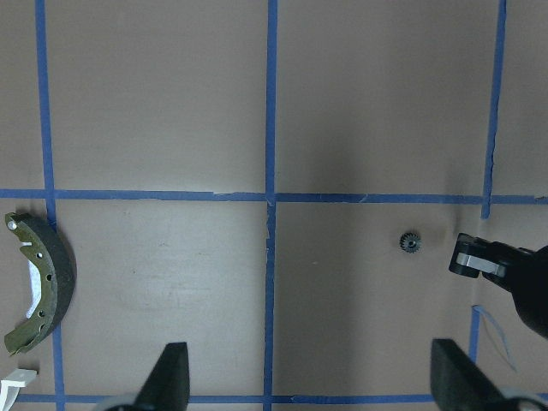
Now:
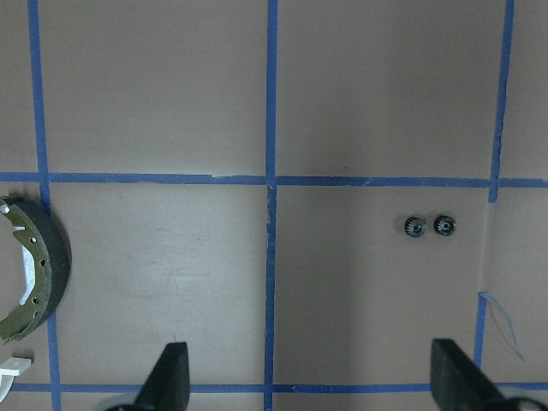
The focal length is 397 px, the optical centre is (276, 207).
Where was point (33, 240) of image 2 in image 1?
[40, 255]
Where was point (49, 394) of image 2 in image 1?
[53, 404]
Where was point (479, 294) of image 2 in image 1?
[473, 307]
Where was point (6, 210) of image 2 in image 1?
[13, 226]
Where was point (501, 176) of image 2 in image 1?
[493, 193]
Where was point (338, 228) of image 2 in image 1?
[336, 243]
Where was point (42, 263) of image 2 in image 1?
[48, 277]
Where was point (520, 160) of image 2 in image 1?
[512, 178]
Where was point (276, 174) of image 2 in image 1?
[276, 191]
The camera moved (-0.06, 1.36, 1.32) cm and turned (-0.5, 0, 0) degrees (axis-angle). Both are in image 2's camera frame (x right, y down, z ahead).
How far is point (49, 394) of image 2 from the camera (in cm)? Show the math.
Match in image 1: (53, 404)
Lens distortion: small
Corrected for the turn = (53, 404) rotated by (0.5, 0, 0) degrees = (54, 400)
Disparity in y = 400 − 394 = 6 px, too small to triangulate
Estimated depth ≈ 45.0 cm
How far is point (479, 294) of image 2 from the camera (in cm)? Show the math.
Match in image 1: (473, 307)
Lens distortion: small
Corrected for the turn = (473, 307) rotated by (0.5, 0, 0) degrees = (473, 303)
Disparity in y = 303 − 294 = 9 px, too small to triangulate
Estimated depth ≈ 44.8 cm
